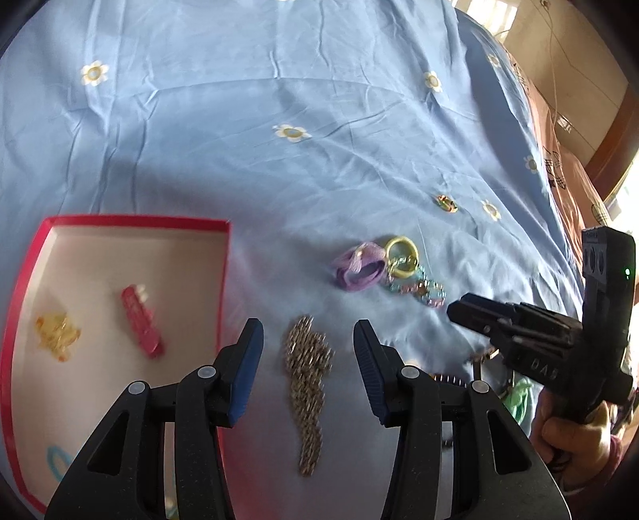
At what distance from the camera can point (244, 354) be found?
9.2 centimetres

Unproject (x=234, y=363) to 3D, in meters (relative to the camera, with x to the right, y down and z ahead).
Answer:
(-0.028, 0.038, 0.085)

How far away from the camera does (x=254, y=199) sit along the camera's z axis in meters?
0.220

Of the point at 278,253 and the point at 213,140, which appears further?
the point at 213,140

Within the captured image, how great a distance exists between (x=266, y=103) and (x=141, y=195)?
0.216m

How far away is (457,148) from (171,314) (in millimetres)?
538

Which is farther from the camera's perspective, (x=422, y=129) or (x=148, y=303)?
(x=422, y=129)

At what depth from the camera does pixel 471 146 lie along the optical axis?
15.63 inches

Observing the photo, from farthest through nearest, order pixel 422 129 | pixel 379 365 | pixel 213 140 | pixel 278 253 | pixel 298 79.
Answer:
pixel 422 129
pixel 298 79
pixel 213 140
pixel 278 253
pixel 379 365

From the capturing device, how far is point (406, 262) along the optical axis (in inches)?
8.62

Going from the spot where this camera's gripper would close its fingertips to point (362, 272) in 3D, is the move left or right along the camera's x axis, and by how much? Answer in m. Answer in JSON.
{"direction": "right", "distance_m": 0.046}

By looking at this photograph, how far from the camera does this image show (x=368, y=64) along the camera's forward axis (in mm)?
319

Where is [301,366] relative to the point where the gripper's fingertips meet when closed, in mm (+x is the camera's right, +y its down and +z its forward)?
(-5, 39, 33)

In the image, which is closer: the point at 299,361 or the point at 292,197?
the point at 299,361

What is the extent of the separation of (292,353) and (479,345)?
0.181 metres

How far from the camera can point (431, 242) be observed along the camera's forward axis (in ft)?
0.760

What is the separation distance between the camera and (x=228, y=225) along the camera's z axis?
18.4 centimetres

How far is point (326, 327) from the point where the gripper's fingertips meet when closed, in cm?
5.5

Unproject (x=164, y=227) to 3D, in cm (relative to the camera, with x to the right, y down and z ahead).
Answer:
(-12.1, -3.0, 18.1)

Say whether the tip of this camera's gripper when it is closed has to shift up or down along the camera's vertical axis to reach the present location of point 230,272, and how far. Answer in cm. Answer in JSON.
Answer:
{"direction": "up", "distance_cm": 2.7}

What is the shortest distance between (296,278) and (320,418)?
4.33 inches

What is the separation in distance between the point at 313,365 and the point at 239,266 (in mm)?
98

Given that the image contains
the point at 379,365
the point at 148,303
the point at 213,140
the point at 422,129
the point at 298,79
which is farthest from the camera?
the point at 422,129

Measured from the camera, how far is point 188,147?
24.6 centimetres

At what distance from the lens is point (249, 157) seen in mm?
250

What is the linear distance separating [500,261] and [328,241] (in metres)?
0.223

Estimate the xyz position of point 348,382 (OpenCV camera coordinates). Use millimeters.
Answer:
(29, 86, 162)
